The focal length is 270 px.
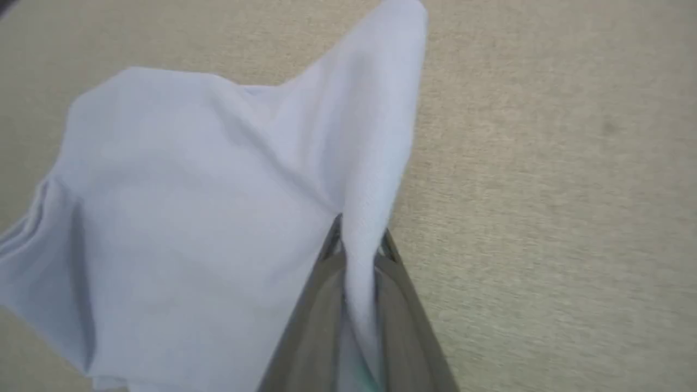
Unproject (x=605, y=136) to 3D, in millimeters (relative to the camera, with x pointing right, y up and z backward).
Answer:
(144, 33, -148)

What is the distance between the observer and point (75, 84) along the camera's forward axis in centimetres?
23.1

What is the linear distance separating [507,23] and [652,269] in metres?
0.17

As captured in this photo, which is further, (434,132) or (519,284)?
(434,132)

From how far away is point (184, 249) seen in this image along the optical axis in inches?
5.68

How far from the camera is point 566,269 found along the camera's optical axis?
0.13m

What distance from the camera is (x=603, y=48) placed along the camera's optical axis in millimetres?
172

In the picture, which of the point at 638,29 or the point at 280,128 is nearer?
the point at 280,128

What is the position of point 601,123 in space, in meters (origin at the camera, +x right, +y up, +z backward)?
(0.145, 0.041, -0.151)

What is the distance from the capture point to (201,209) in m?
0.15

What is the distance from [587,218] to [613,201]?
17mm

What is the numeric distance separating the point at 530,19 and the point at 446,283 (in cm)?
19.7

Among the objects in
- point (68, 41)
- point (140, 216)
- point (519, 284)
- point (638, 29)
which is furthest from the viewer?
point (68, 41)

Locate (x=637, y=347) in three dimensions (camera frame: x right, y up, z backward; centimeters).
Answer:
(13.0, -6.9, -11.4)

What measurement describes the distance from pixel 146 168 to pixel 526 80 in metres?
0.24

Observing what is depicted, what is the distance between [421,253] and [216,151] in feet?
0.42

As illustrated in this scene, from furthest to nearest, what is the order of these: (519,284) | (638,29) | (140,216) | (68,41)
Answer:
(68,41) > (638,29) > (140,216) > (519,284)

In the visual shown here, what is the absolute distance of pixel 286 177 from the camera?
142 millimetres

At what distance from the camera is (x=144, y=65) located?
0.22m

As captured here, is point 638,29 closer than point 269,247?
No

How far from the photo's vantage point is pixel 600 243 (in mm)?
129

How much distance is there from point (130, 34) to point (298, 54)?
0.602 feet

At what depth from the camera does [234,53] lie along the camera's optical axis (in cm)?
21.2
